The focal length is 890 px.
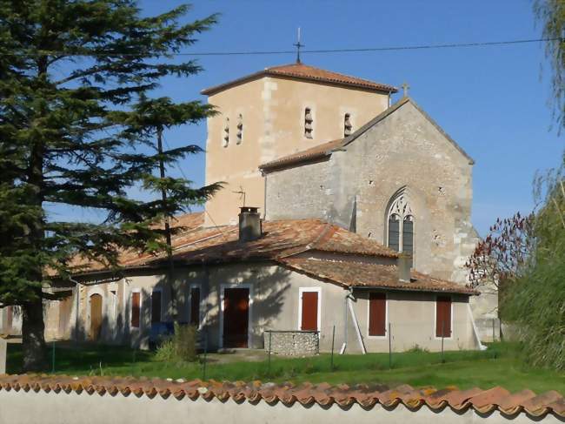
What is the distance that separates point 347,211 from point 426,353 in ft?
29.2

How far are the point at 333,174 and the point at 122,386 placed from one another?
25.3 m

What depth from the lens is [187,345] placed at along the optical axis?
2627cm

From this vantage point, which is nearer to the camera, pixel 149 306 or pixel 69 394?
pixel 69 394

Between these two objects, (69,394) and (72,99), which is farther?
(72,99)

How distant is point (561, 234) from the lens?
18.8m

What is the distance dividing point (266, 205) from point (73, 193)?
706 inches

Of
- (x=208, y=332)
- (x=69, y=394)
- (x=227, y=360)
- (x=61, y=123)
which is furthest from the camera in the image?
(x=208, y=332)

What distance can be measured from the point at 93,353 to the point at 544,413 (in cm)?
2360

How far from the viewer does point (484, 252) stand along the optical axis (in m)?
38.3

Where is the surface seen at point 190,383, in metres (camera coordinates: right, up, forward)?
(-1.14, -2.13, 11.12)

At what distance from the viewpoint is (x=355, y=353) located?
29.2 metres

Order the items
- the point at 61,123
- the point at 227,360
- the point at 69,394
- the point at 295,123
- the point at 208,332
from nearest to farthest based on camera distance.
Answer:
the point at 69,394 < the point at 61,123 < the point at 227,360 < the point at 208,332 < the point at 295,123

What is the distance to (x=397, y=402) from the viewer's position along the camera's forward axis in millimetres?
8695

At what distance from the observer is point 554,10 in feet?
68.9

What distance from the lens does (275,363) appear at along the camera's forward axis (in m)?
24.0

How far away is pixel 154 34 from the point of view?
2395 cm

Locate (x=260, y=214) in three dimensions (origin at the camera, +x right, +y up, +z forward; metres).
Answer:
(-0.95, -0.11, 38.22)

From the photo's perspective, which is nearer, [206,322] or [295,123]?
[206,322]

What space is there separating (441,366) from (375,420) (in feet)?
49.6

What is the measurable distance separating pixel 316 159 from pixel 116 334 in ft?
37.4

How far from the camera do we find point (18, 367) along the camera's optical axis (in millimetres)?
24750

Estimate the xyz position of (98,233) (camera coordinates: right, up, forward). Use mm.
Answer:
(-4705, -556, 22875)
